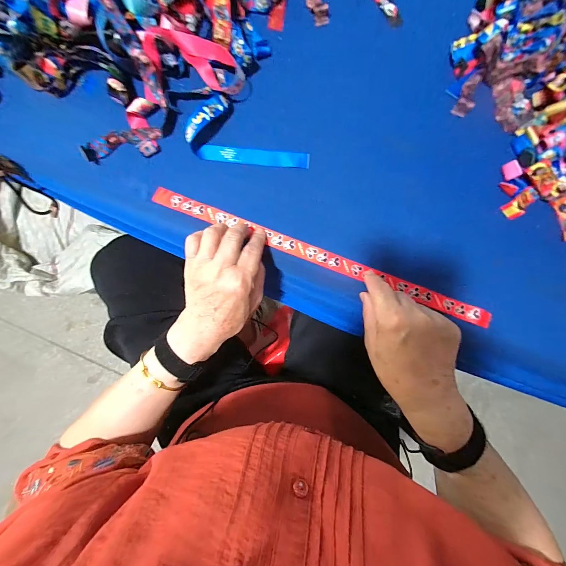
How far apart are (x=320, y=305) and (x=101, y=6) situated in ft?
1.460

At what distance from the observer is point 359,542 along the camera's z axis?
19.4 centimetres

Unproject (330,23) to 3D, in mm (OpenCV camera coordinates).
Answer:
(65, -359, 376)

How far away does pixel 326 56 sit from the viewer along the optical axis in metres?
0.380

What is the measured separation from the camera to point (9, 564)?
168 millimetres

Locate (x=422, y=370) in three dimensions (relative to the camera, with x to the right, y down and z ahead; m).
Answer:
(0.132, 0.083, 0.257)

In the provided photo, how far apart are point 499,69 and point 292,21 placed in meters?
0.278

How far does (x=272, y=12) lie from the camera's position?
0.369m

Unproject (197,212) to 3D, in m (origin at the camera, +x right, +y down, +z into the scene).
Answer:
(-0.110, -0.091, 0.351)

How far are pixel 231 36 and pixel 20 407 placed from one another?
4.868 ft

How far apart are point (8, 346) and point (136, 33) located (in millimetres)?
1316

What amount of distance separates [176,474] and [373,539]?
15.4 centimetres

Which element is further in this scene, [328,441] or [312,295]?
[312,295]

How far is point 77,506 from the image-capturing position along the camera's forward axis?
203mm

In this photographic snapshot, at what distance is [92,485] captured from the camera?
22.0 centimetres

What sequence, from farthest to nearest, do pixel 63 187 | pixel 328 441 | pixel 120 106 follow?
pixel 63 187
pixel 120 106
pixel 328 441

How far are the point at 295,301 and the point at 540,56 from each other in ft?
1.400

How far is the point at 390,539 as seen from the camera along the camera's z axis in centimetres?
19.5

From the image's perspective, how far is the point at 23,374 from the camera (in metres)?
1.083

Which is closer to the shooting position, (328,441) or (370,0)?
(328,441)

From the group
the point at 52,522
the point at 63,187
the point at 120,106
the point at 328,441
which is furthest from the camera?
the point at 63,187

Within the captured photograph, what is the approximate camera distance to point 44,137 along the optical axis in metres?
0.373

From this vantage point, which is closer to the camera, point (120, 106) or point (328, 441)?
point (328, 441)
